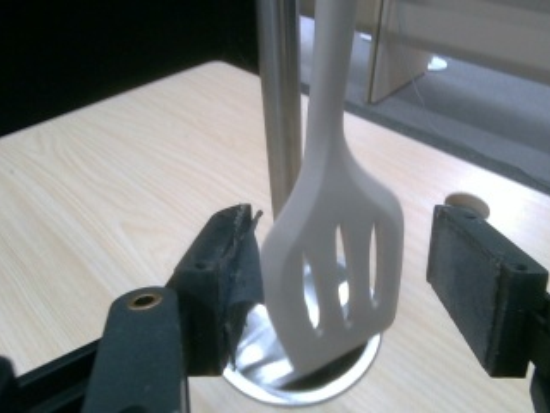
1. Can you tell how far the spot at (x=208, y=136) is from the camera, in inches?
21 inches
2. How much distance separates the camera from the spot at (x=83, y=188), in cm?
46 centimeters
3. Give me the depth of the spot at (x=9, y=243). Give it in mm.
398 millimeters
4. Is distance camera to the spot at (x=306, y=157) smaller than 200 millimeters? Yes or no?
yes
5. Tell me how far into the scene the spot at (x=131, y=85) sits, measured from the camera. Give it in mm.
762 millimeters
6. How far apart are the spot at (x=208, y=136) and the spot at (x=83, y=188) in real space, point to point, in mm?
168 millimeters
